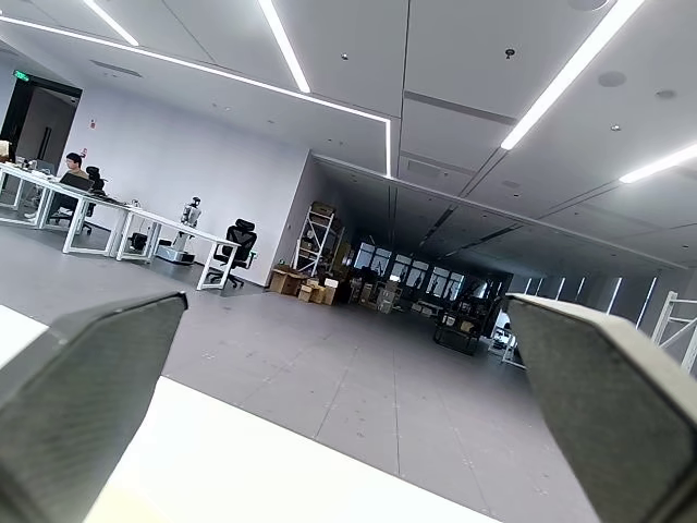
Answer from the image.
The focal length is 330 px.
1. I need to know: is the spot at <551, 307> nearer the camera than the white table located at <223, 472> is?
yes
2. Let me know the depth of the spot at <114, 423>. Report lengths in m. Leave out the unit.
0.07
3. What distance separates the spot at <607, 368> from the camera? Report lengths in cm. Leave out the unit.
6
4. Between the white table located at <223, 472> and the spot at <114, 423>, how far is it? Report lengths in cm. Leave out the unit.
35
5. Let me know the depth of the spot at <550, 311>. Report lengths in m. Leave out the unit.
0.07
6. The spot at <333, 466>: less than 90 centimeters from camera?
yes
